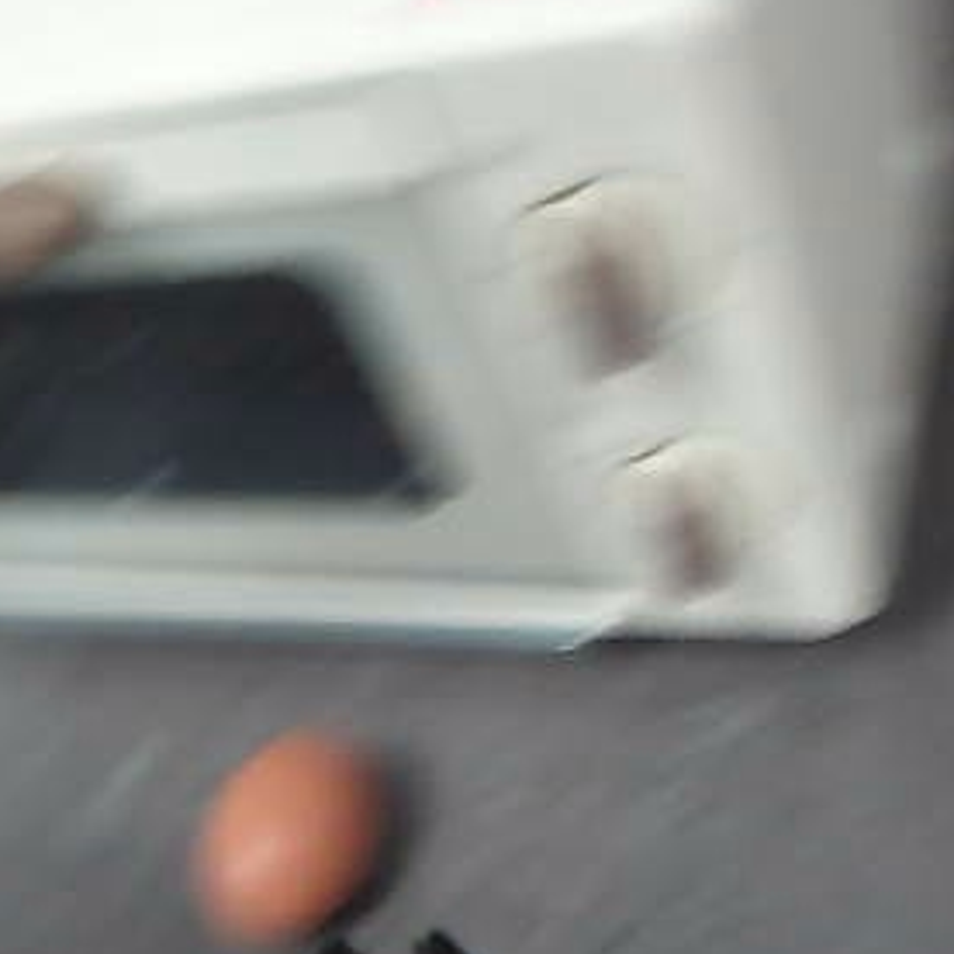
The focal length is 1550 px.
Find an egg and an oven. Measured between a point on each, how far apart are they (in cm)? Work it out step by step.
Egg: pixel (288, 838), depth ≈ 40.0 cm
Oven: pixel (281, 302), depth ≈ 37.3 cm
Offset in the image plane ≈ 13.3 cm
Depth offset = 40.0 − 37.3 = 2.7 cm
Total distance = √(offset in the image plane² + depth offset²) = √(13.3² + 2.7²) = 13.6 cm
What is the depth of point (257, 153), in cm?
33.3
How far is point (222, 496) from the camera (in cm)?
45.1
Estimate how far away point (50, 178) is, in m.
0.35
